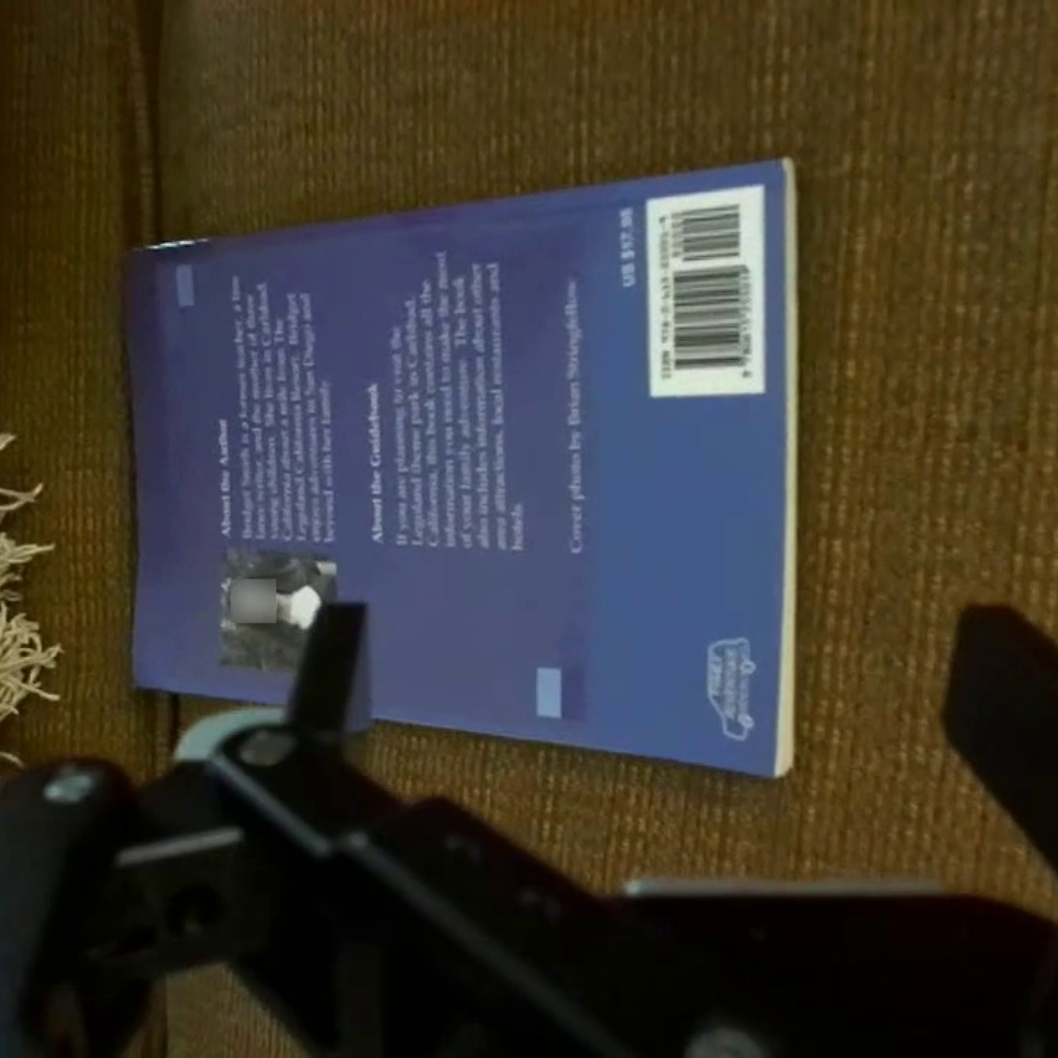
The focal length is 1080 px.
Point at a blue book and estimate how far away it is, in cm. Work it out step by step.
Location: (466, 391)
Edge pixels: (459, 206), (467, 731)
Apparent span = sqrt((467 - 459)^2 + (731 - 206)^2) = 525 px
True span ≈ 15.7 cm
Distance = focal length * true span / apparent span = 1080 * 15.7 / 525 = 32.3 cm
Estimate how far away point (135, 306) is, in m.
0.380
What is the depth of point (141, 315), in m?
0.379
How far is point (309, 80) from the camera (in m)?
0.346
